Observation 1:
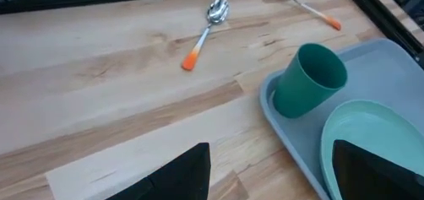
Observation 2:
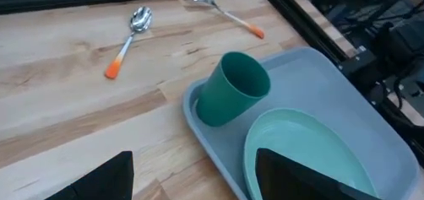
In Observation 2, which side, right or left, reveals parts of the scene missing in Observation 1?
right

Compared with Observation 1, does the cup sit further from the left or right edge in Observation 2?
right

